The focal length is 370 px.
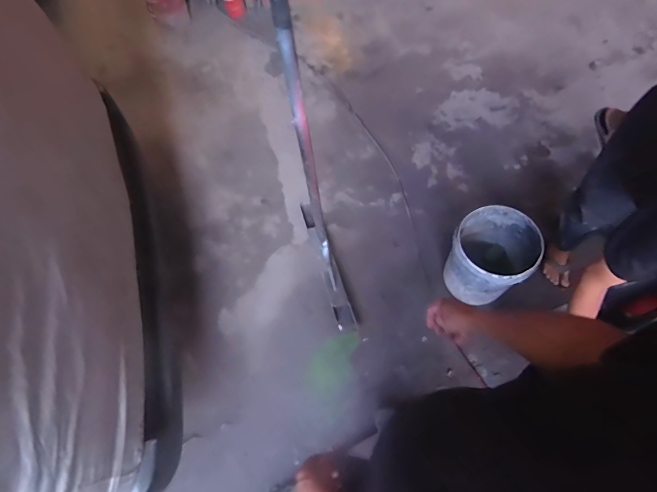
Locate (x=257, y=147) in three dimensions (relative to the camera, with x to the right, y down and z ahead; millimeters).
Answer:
(-373, -517, 1926)

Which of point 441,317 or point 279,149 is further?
point 279,149

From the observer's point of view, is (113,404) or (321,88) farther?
(321,88)

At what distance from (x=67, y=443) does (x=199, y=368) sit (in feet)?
2.59

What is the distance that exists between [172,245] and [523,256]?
1.46 meters

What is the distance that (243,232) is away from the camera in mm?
1721

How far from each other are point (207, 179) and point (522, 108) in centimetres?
164.0

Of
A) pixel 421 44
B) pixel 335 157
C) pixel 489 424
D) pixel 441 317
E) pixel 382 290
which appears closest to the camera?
pixel 489 424

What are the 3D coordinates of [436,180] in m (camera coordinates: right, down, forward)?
(0.528, -0.320, 1.785)

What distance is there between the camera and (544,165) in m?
1.79

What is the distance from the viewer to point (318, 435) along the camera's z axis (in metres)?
1.44

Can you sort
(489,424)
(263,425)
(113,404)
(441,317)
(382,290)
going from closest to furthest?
(489,424) → (441,317) → (113,404) → (263,425) → (382,290)

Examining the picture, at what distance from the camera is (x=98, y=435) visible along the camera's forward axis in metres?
0.79

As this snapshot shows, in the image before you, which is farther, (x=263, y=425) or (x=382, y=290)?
(x=382, y=290)

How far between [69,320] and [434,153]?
5.491 ft

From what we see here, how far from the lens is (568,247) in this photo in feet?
4.71

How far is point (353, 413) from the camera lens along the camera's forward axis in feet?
4.78

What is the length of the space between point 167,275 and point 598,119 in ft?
6.53

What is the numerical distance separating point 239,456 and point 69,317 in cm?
90.6

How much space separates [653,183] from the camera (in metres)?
0.94

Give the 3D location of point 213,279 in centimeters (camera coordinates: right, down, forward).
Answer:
(-51.3, 14.8, 164.1)

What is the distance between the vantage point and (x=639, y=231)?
81.2 centimetres

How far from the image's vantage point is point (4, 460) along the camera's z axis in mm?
573
